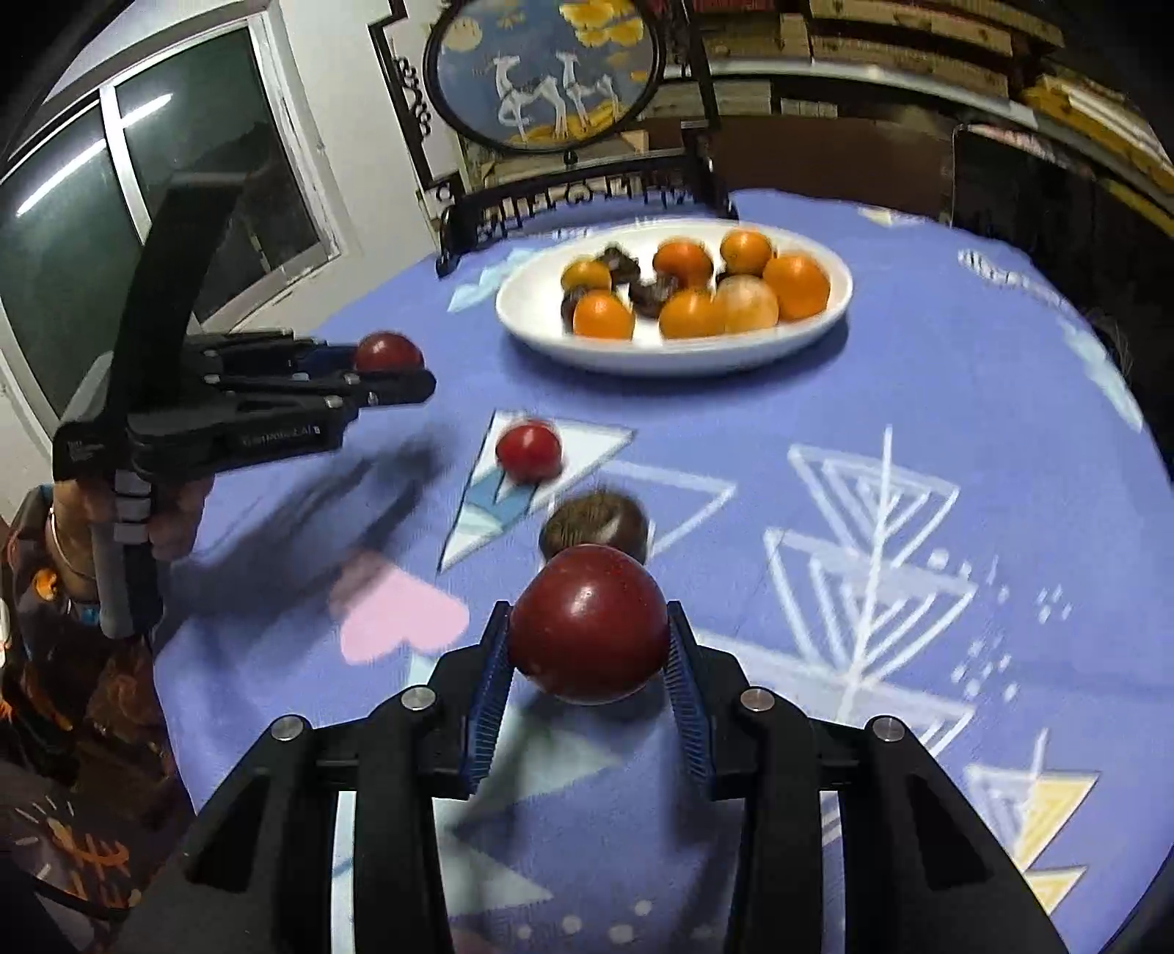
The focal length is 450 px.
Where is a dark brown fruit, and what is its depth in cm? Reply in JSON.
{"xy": [605, 518], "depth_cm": 16.1}
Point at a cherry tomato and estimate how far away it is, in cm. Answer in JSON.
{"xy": [527, 448], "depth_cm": 20.2}
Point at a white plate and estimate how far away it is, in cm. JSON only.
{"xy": [527, 299], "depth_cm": 32.2}
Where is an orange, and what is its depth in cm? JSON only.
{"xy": [800, 286], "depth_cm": 23.2}
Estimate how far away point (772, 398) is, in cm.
22.2
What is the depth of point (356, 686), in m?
0.15
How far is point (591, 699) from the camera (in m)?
0.10
